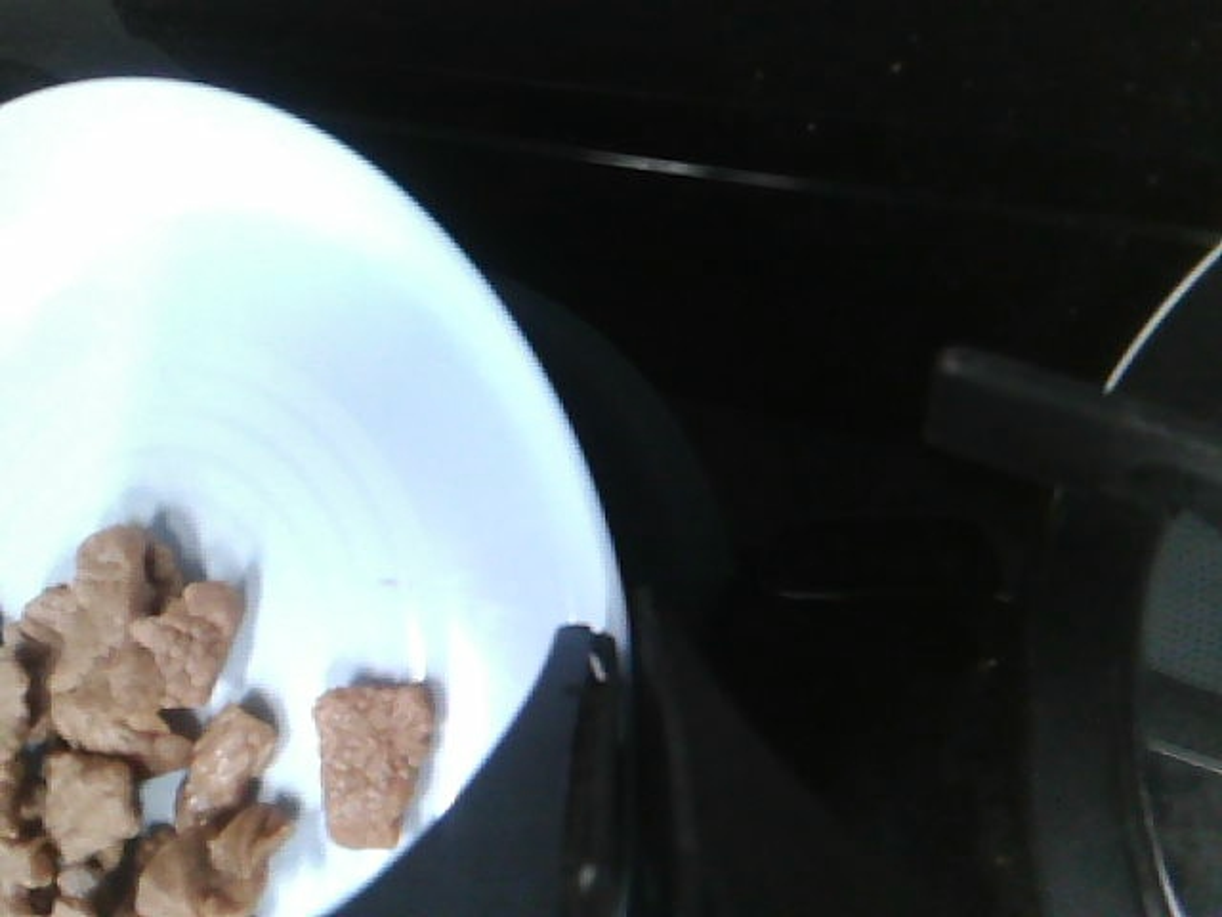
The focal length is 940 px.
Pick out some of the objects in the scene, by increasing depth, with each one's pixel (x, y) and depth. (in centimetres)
- brown meat chunk: [375, 740]; 14.4 cm
- brown meat chunk: [201, 872]; 14.7 cm
- brown meat chunk: [235, 747]; 15.1 cm
- brown meat chunk: [90, 807]; 15.2 cm
- brown meat chunk: [113, 709]; 15.5 cm
- brown meat chunk: [191, 640]; 15.6 cm
- brown meat chunk: [111, 583]; 16.0 cm
- brown meat chunk: [71, 640]; 16.2 cm
- brown meat chunk: [165, 577]; 16.4 cm
- brown meat chunk: [35, 658]; 16.6 cm

